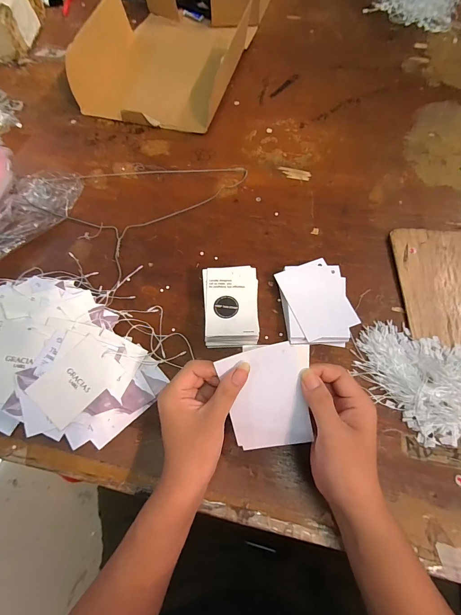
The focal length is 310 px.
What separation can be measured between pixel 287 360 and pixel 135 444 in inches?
7.60

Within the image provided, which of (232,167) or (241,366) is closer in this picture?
(241,366)

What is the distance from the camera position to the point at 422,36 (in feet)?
2.076

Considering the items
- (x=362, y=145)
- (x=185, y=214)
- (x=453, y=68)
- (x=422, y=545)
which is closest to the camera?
(x=422, y=545)

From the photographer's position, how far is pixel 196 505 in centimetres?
28.1

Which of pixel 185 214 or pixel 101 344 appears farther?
pixel 185 214

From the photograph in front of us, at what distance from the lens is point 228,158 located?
0.524 metres

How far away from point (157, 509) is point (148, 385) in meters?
0.128

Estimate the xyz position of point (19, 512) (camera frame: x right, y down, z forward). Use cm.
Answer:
(-64.2, 62.3, 94.7)

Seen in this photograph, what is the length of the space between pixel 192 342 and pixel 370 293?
9.47 inches

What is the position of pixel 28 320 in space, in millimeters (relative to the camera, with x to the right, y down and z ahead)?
(-234, 15, 362)

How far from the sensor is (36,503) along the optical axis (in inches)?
37.30

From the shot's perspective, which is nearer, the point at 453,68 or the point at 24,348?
the point at 24,348

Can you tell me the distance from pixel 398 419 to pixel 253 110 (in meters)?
0.553

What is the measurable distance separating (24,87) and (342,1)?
2.326 feet

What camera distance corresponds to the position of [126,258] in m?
0.446

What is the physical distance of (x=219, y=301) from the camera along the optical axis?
372 mm

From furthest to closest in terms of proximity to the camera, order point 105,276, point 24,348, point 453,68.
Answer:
point 453,68 → point 105,276 → point 24,348

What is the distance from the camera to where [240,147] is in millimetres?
532

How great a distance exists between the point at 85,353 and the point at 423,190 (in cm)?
53.2

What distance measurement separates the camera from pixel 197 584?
17.06 inches

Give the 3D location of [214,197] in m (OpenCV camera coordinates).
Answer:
(-0.025, -0.172, 0.489)

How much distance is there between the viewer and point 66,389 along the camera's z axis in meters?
0.343
